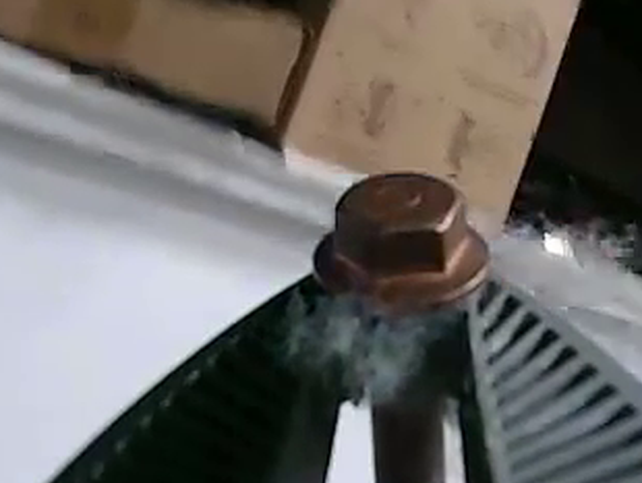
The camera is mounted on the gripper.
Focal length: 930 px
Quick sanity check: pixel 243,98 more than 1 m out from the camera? No
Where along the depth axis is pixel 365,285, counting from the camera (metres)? 0.119
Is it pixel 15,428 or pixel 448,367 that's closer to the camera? pixel 448,367
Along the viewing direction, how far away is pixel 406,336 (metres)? 0.117
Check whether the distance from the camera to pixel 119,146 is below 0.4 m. No
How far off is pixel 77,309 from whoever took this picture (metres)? 0.547
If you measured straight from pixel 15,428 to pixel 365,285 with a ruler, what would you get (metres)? 0.464
